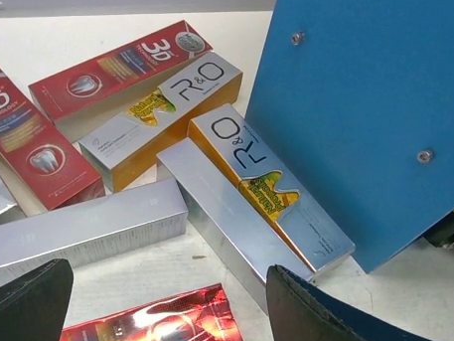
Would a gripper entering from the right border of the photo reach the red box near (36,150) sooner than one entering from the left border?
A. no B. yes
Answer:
A. no
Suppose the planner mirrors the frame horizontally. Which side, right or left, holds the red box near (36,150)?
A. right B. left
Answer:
A. right
